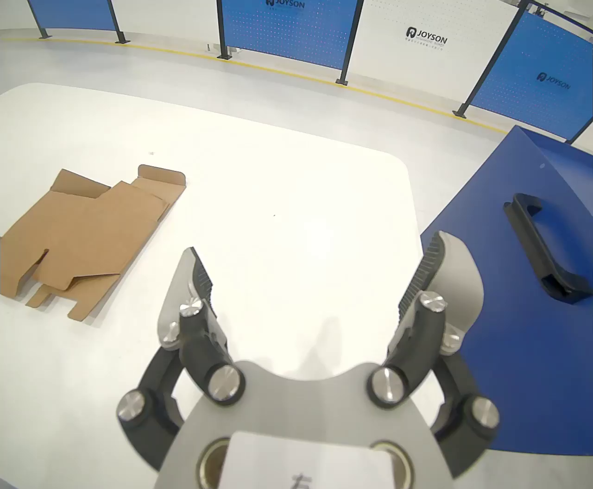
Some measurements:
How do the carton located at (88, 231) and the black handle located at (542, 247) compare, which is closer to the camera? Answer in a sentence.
The black handle is nearer the lens.
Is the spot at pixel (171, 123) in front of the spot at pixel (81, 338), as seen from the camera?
No
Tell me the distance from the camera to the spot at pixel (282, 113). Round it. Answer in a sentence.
Its depth is about 201cm.
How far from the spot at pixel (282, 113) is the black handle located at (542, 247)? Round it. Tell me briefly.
Around 214cm.
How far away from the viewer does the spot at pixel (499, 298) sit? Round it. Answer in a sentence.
That's 26cm.
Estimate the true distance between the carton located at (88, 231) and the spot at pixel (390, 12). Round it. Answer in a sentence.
I'd say 299cm.
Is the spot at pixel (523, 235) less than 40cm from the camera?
Yes
